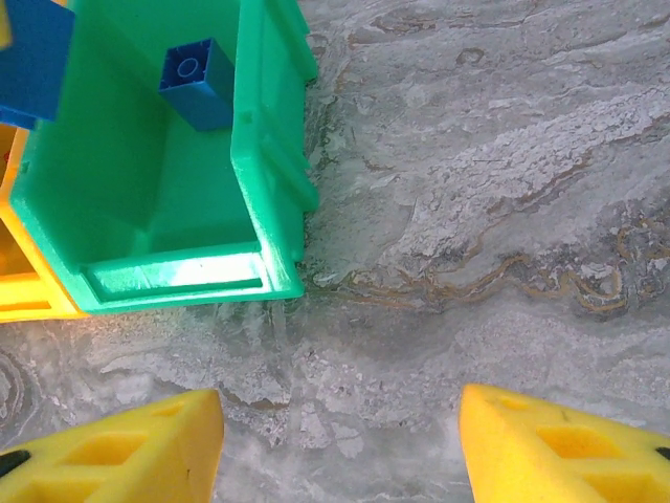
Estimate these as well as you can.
Q1. From the camera's perspective on the wrist, up or down to point at the blue lego at (199,73)?
[a] down
[b] up
A1. b

Q2. Along the gripper's forward direction, how far do the fingertips have left to the orange-yellow bin at (34,293)?
[a] 0.115 m
[b] 0.074 m
A2. a

Q3. Still short of the green rectangular plastic bin at (150,212) after the jaws advance 0.3 m straight ahead?
[a] Yes
[b] No
A3. b

